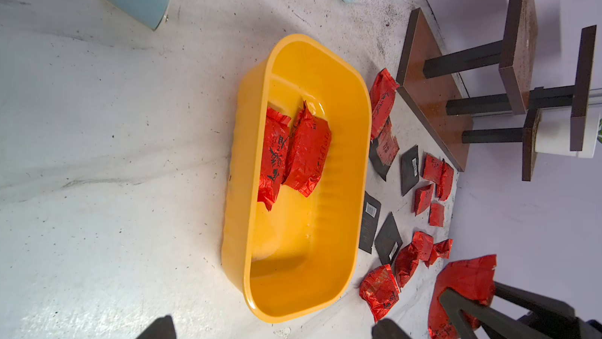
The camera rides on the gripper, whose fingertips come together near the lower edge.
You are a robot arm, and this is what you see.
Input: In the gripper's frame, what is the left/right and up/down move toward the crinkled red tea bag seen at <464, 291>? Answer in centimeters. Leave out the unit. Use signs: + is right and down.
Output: (16.1, 8.3)
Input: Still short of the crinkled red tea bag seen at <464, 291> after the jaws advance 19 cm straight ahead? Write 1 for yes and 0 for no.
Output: 0
